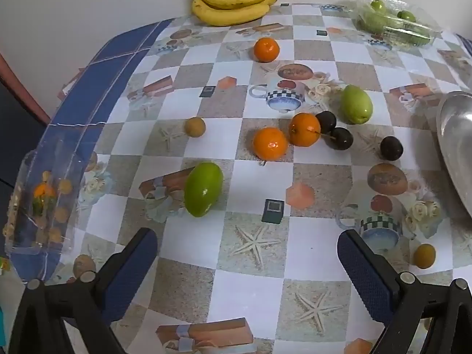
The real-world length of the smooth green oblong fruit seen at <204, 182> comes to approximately 0.055 m.
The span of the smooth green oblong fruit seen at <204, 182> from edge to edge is 0.036 m.
